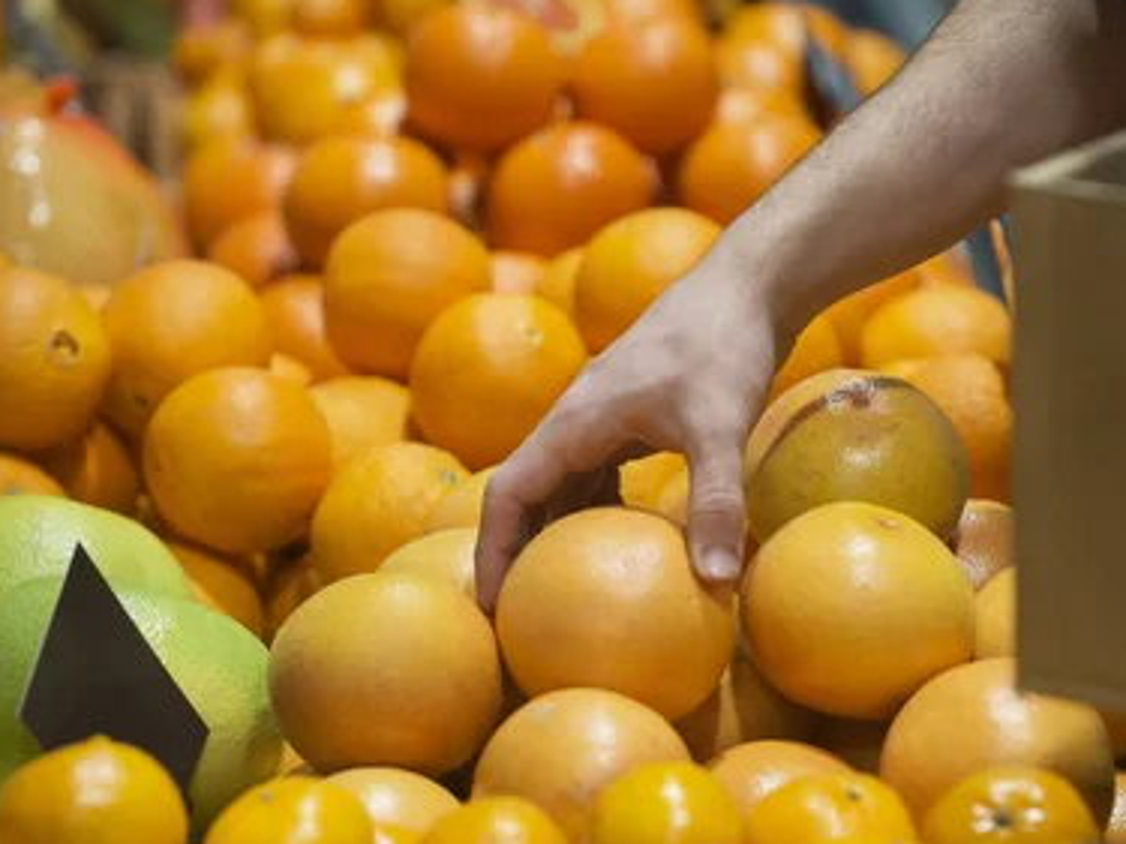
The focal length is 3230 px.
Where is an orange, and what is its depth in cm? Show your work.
Location: (617, 614)
Endpoints: (505, 578), (731, 647)
Size in pixels = √((731 − 505)² + (647 − 578)²) = 236 px
Physical size ≈ 9.9 cm
Depth = focal length × physical size / size in pixels = 3230 × 9.9 / 236 = 135.5 cm
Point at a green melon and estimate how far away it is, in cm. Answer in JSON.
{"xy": [181, 650], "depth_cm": 144.0}
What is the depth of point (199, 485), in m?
1.66
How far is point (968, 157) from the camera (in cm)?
153.2
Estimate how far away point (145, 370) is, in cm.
173.4
